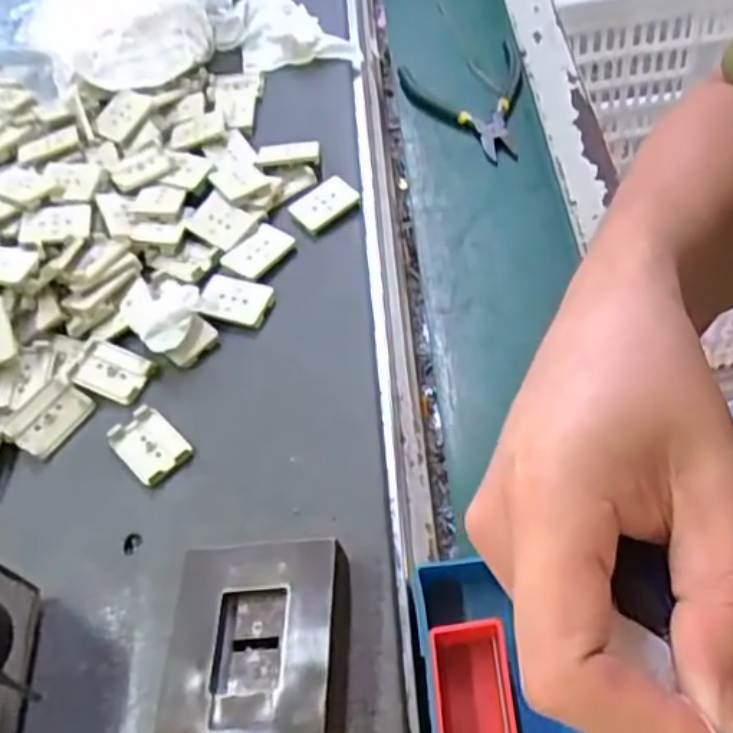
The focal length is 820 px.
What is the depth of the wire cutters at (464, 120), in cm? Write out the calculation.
Edges: (397, 74), (522, 74)
Physical size ≈ 9.2 cm
Size in the image = 522 − 397 = 125 px
Distance = focal length × physical size / size in the image = 820 × 9.2 / 125 = 60.4 cm
